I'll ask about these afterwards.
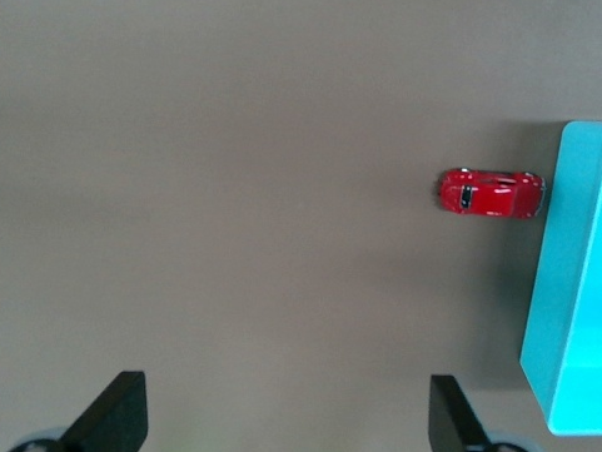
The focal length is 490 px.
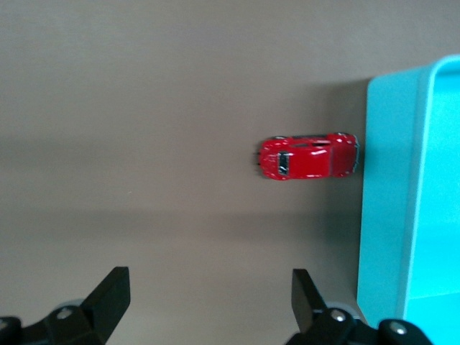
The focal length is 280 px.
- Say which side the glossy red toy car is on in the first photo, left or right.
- right
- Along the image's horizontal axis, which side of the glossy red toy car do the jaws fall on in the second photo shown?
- left
